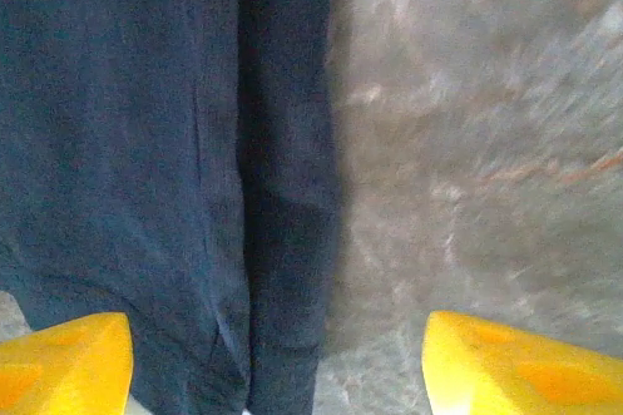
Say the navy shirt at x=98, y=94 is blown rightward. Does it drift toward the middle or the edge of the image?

the middle

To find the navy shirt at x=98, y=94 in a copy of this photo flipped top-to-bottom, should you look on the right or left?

left

